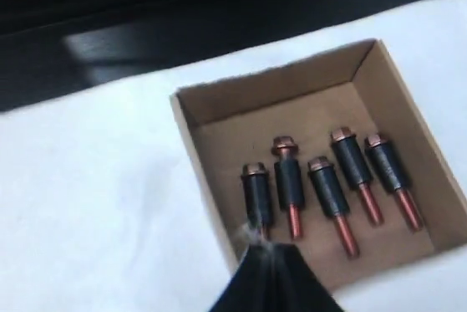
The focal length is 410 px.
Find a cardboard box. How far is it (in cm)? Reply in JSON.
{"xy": [349, 85], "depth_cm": 30.0}
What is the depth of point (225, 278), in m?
0.254
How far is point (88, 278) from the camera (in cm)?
24.5
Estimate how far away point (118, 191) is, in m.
0.261
